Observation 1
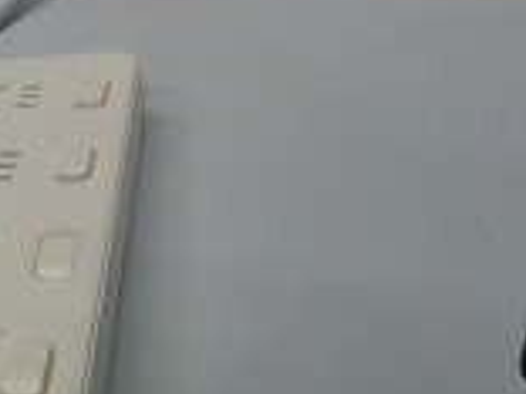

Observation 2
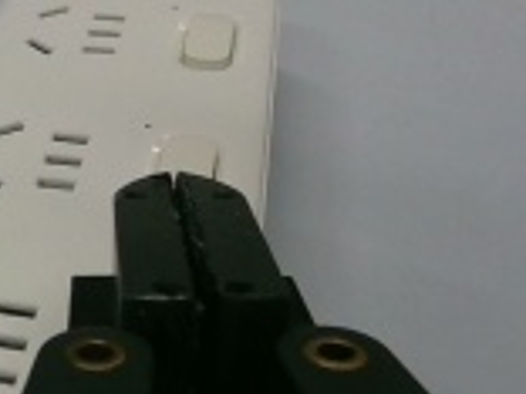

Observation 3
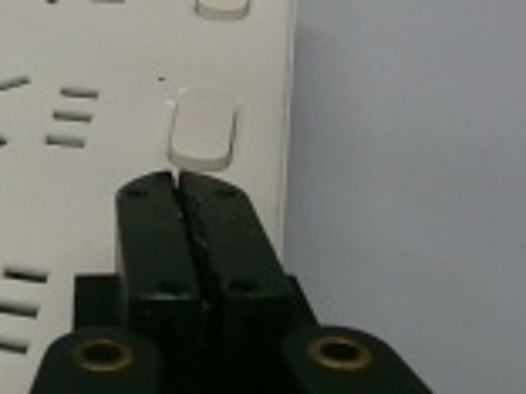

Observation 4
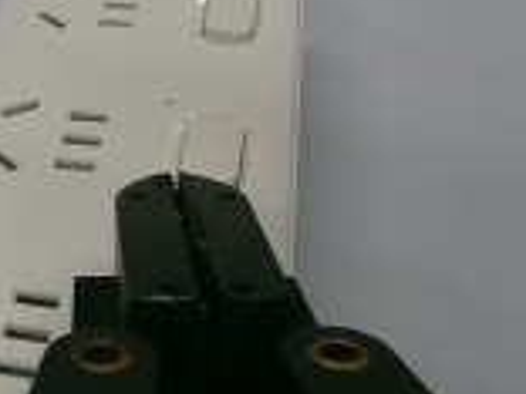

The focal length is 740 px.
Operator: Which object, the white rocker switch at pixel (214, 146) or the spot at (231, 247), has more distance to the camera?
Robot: white rocker switch at pixel (214, 146)
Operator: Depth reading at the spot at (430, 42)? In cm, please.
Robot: 21
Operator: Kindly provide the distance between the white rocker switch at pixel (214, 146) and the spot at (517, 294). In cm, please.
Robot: 7
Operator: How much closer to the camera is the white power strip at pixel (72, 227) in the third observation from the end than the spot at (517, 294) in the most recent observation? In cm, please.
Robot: 3
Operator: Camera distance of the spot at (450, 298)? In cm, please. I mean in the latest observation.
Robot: 16
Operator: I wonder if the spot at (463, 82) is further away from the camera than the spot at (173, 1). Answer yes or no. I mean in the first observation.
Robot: No.
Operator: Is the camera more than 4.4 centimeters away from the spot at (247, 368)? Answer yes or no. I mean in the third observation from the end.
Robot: Yes.
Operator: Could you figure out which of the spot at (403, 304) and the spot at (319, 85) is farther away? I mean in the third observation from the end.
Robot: spot at (319, 85)
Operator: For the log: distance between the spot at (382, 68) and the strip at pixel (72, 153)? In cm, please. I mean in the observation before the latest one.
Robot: 9
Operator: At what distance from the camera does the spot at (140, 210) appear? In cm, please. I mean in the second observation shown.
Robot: 9
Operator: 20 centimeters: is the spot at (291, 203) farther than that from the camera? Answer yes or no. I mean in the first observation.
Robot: Yes.
